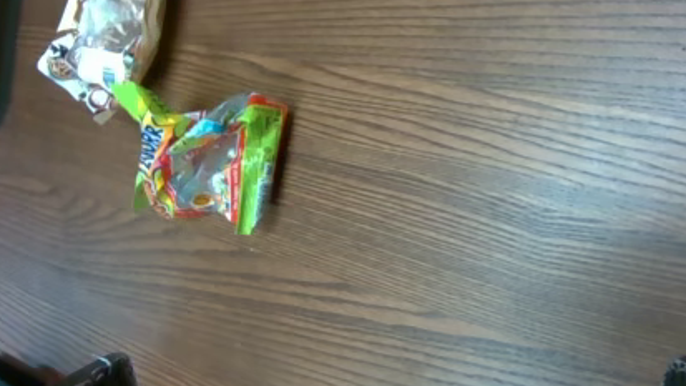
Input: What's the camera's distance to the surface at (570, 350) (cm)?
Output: 34.0 centimetres.
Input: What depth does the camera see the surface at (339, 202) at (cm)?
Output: 42.6 centimetres.
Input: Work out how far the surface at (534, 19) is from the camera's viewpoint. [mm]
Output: 353 millimetres.
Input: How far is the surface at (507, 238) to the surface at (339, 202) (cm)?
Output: 13.4 centimetres.
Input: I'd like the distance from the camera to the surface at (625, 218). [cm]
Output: 32.5 centimetres.
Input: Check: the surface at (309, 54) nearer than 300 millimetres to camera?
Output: Nope.
